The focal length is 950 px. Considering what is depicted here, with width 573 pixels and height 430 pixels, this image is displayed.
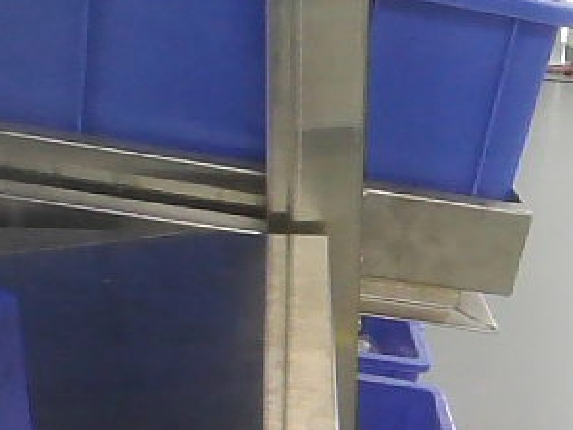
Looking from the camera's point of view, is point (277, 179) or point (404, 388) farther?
point (404, 388)

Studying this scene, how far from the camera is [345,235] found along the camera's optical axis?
2.052 ft

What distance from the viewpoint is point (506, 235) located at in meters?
0.68

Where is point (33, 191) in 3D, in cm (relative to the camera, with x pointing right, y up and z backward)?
(-16.9, 1.6, -66.0)

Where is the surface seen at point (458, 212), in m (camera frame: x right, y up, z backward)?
(0.122, 0.002, -0.669)

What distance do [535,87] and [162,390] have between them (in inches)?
14.74

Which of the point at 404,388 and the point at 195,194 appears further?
the point at 404,388

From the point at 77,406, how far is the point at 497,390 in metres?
1.59

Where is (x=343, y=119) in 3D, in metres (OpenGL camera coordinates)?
(0.036, 0.060, -0.599)

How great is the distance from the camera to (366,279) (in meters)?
0.70

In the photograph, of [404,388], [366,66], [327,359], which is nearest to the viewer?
[327,359]

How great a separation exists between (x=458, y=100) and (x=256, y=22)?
5.94 inches

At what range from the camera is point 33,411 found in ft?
1.36

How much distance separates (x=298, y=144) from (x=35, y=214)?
18.2 cm

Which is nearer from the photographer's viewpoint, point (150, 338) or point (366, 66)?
point (150, 338)

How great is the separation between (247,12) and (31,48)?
149mm

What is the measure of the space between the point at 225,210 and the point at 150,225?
2.10 inches

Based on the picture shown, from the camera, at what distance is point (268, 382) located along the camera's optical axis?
437 millimetres

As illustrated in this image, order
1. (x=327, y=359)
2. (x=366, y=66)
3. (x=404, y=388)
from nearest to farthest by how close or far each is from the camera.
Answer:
1. (x=327, y=359)
2. (x=366, y=66)
3. (x=404, y=388)

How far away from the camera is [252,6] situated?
649 mm

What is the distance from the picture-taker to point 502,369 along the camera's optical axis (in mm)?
1982

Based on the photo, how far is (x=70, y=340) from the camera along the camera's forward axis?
479 mm

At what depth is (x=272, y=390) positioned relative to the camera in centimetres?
42.9
